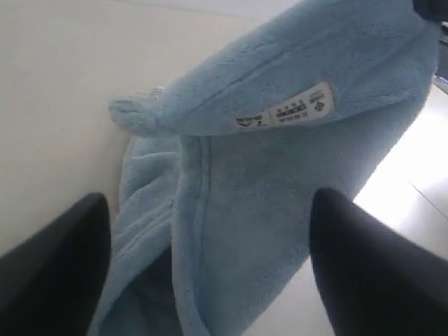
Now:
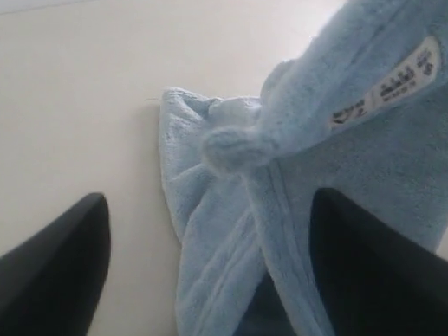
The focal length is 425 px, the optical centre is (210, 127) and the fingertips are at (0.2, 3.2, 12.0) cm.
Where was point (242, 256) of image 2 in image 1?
[164, 220]
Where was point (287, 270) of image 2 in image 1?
[186, 233]
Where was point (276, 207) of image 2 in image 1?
[198, 182]
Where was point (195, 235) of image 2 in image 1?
[135, 205]
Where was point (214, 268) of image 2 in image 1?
[138, 225]
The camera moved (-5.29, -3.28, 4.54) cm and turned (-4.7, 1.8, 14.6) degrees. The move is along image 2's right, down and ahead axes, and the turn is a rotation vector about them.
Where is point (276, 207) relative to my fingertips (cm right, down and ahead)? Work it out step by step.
In image 1: (198, 182)
Lens distortion: small
With the camera's turn undone = (198, 182) rotated by (4.7, -1.8, -14.6) degrees = (195, 150)
Shift in x = 195 - 276 = -81 px
Pixels from centre = 195 - 210 = -15 px
Depth = (focal length · move right - pixels from centre · move ahead) / shift = (425 · (-5.29) - (-15) · 4.54) / (-81) = (-2248.25 - (-68.1)) / (-81) = -2180.15 / (-81) = 26.9 cm
Right of the camera = (x - centre x) · depth / focal length = (276 - 210) · 26.9 / 425 = 4.2 cm
Down from the camera = (y - centre y) · depth / focal length = (207 - 127) · 26.9 / 425 = 5.1 cm
Offset = (right, down, depth) - fingertips = (4.2, 5.1, 26.9) - (0.2, 3.2, 12.0) = (4.0, 1.9, 14.9) cm
Between the fingers? no
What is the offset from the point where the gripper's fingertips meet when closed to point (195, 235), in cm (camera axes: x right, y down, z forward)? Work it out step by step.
In image 1: (135, 205)
Lens distortion: small
With the camera's turn undone = (135, 205) rotated by (4.7, -1.8, -14.6) degrees = (140, 188)
Shift in x = 140 - 195 = -55 px
Pixels from centre = 140 - 210 = -70 px
Depth = (focal length · move right - pixels from centre · move ahead) / shift = (425 · (-5.29) - (-70) · 4.54) / (-55) = (-2248.25 - (-317.8)) / (-55) = -1930.45 / (-55) = 35.1 cm
Right of the camera = (x - centre x) · depth / focal length = (195 - 210) · 35.1 / 425 = -1.2 cm
Down from the camera = (y - centre y) · depth / focal length = (235 - 127) · 35.1 / 425 = 8.9 cm
Offset = (right, down, depth) - fingertips = (-1.2, 8.9, 35.1) - (0.2, 3.2, 12.0) = (-1.4, 5.7, 23.1) cm
Between the fingers? no
